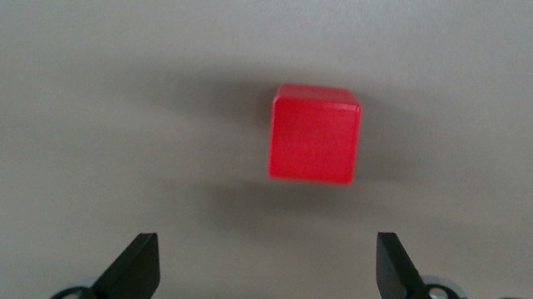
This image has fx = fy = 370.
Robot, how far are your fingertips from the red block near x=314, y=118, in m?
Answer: 0.07 m
